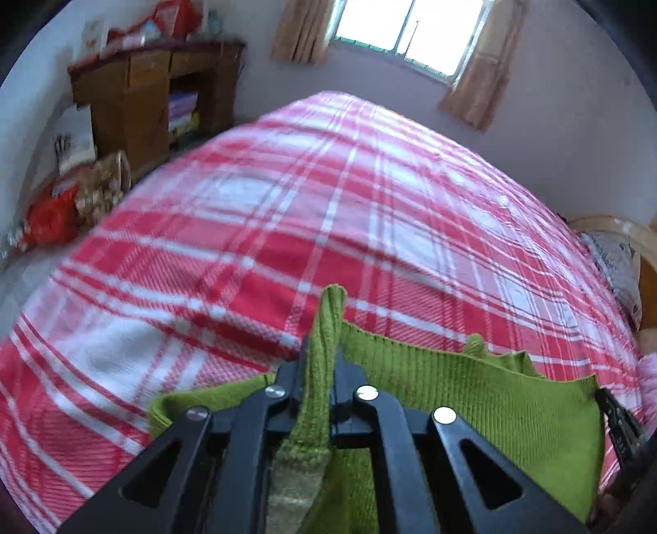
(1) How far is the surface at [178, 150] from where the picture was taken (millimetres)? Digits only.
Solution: 1298
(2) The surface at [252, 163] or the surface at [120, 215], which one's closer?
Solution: surface at [120, 215]
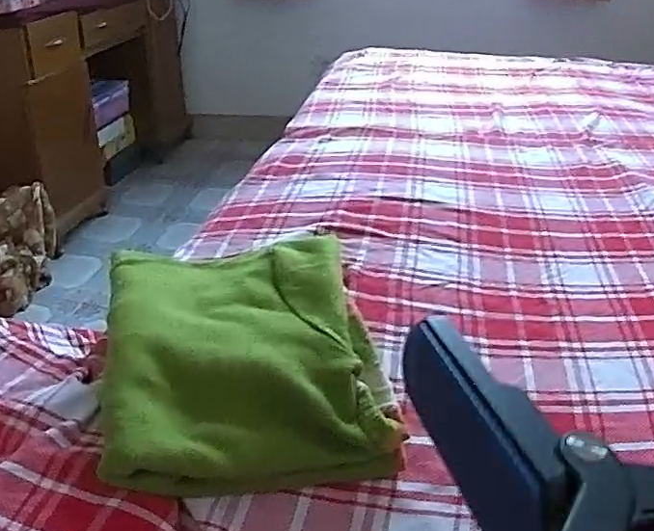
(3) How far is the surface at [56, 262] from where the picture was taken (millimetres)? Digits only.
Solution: 1681
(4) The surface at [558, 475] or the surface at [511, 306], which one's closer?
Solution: surface at [558, 475]
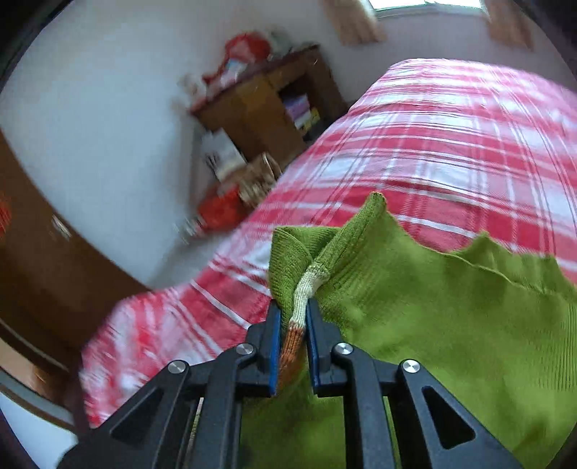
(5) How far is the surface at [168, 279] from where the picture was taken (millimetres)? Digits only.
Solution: 1462
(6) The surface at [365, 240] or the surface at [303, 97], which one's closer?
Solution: surface at [365, 240]
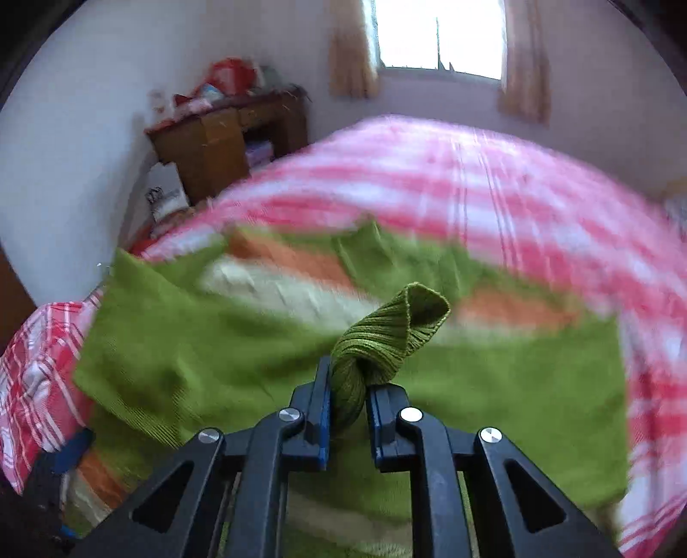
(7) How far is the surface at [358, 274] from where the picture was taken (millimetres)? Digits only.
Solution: 213
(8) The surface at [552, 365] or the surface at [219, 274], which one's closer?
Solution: surface at [552, 365]
